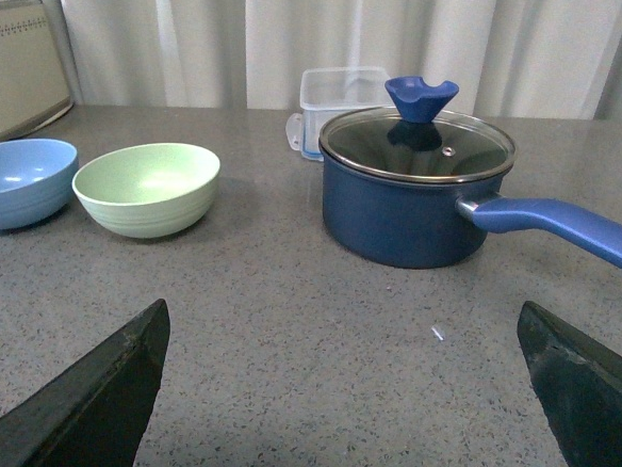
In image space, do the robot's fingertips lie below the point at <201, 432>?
No.
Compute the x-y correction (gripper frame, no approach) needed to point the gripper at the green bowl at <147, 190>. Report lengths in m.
The gripper should go 0.176 meters to the left and 0.137 meters down.
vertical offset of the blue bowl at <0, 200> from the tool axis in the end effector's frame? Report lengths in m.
The gripper's vertical error to the blue bowl at <0, 200>, expressed in its own frame, is 0.106 meters down.
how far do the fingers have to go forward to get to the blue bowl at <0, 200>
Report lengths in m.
Still 0.254 meters.
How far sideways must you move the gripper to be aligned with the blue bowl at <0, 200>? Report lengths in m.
About 0.277 meters to the left.
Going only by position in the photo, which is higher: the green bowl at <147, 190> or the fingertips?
The green bowl at <147, 190> is higher in the photo.
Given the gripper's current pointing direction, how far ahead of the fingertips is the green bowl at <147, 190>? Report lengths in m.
Roughly 0.337 meters.
